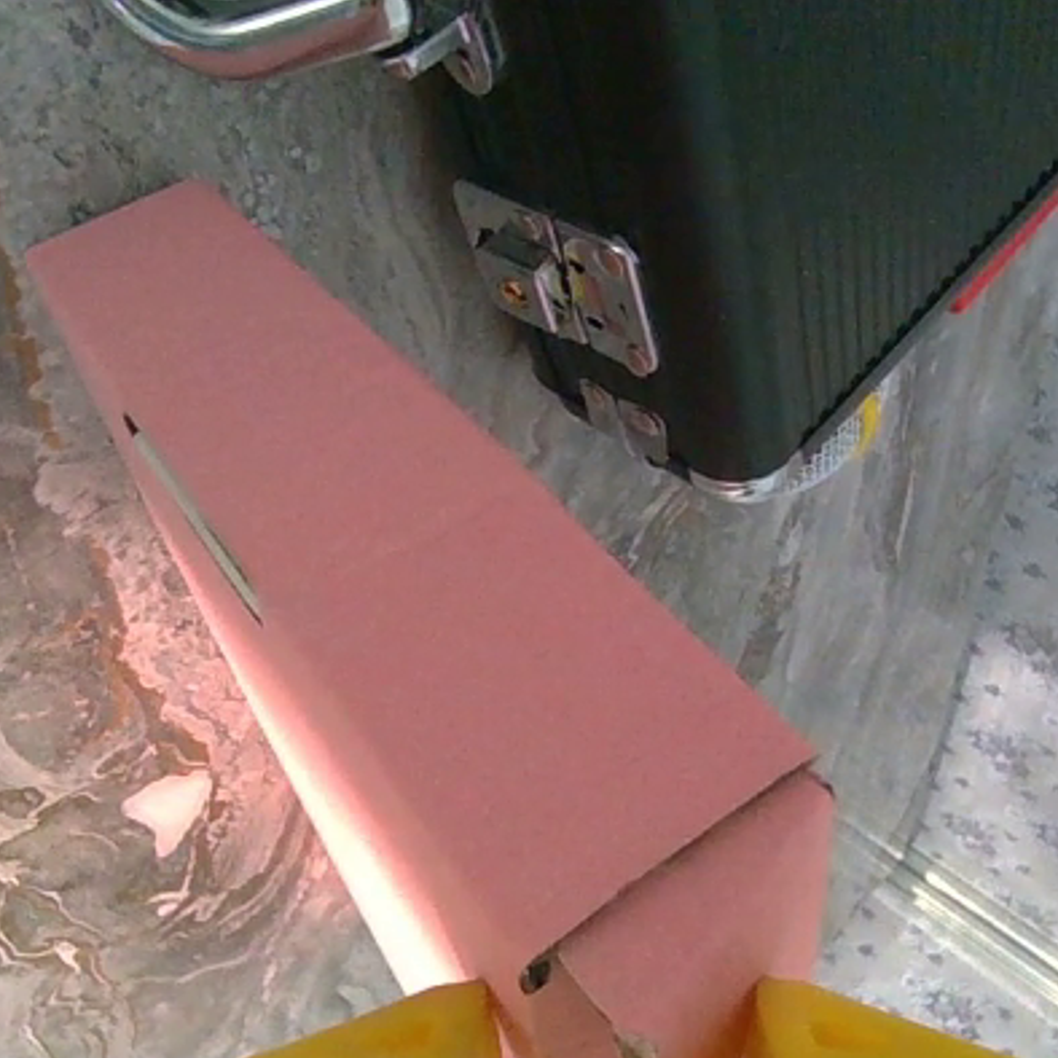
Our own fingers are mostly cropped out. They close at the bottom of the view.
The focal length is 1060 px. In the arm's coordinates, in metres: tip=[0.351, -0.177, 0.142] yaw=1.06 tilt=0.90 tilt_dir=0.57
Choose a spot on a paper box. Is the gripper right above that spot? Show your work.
Paper box: at (428, 696)
Spot straight below the gripper: (613, 1039)
Gap right in the image: about 0.005 m (as if seen from straight overhead; perspective puts the point's pixel left of the landing spot)
Gap up in the image: about 0.022 m
Image right, in the arm's axes = (cos(yaw), sin(yaw)) = (cos(1.06), sin(1.06)) = (0.489, 0.872)
Image up, in the arm's axes = (-sin(yaw), cos(yaw)) = (-0.872, 0.489)
Move = gap right * image right + gap up * image up = 0.005 * (0.489, 0.872) + 0.022 * (-0.872, 0.489) = (-0.017, 0.015) m
Goal = tip + move = (0.351, -0.177) + (-0.017, 0.015) = (0.334, -0.162) m
Distance to move = sqrt((-0.017)^2 + 0.015^2) = 0.023 m
Lined up (within 0.02 m)? 0.023 >= 0.02, so no
